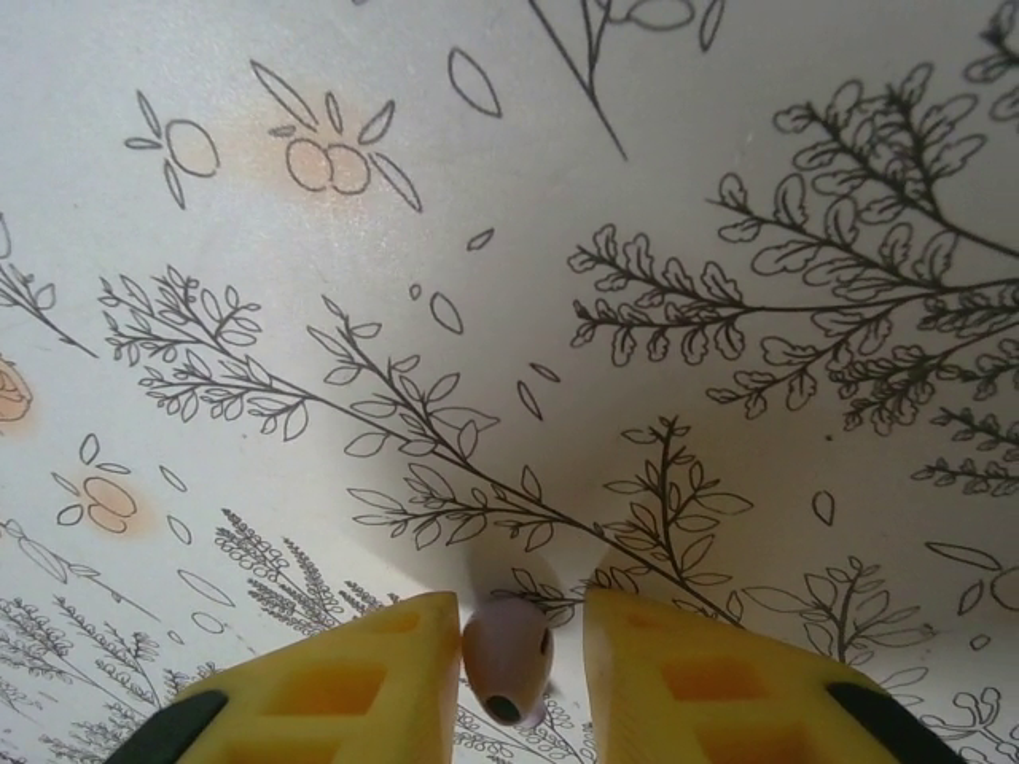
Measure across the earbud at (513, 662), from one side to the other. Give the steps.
True size ~ 1.2 cm
Edges: (465, 662), (551, 662)
Size in the image = 551 - 465 = 86 px
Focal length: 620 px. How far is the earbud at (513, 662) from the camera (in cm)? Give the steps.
Depth = focal length * true size / size in the image = 620 * 1.2 / 86 = 8.7 cm
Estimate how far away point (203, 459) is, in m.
0.090
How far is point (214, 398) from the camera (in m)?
0.083
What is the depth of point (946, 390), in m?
0.063
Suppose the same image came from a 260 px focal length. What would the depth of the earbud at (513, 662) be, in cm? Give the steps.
Depth = focal length * true size / size in the image = 260 * 1.2 / 86 = 3.6 cm
